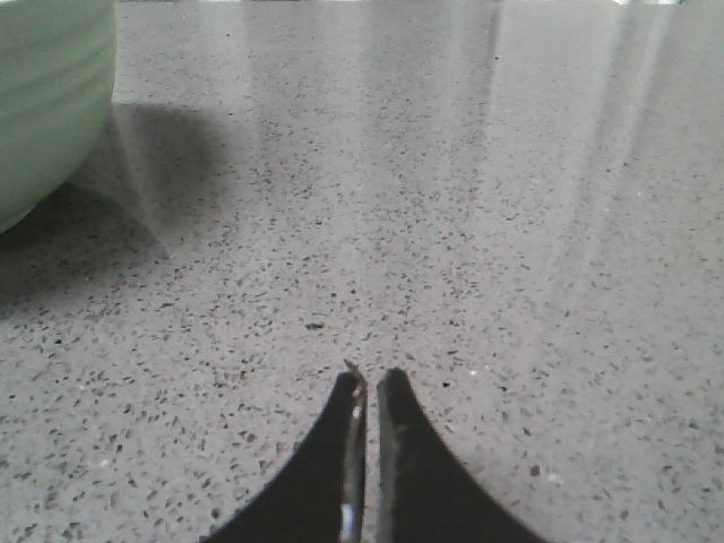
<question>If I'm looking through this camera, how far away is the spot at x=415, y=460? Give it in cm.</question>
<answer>It's 8 centimeters away.</answer>
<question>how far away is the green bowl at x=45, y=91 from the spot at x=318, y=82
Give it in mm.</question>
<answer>About 227 millimeters apart.</answer>
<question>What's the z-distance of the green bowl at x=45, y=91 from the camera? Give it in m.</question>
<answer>It's about 0.18 meters away.</answer>
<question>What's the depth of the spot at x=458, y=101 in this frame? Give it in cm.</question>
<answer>Estimated at 36 centimeters.</answer>
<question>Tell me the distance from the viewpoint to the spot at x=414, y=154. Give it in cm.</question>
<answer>The spot at x=414, y=154 sits about 30 centimeters away.</answer>
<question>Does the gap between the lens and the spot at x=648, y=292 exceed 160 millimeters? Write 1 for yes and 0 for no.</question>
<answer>1</answer>
